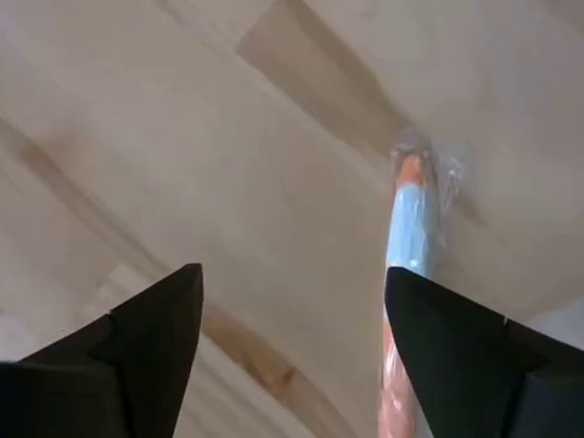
camera-to-orange-and-blue toothbrush located at column 406, row 243 distance: 0.146 m
point column 230, row 79 camera depth: 0.155 m
depth excess of point column 499, row 37 over point column 515, row 359: 0.086 m
depth at point column 544, row 274: 0.152 m
Euclidean point column 499, row 37–the orange-and-blue toothbrush located at column 406, row 243: 0.083 m
viewer distance to point column 338, row 258: 0.155 m
point column 500, row 162 camera depth: 0.151 m
camera range to point column 12, row 93: 0.159 m
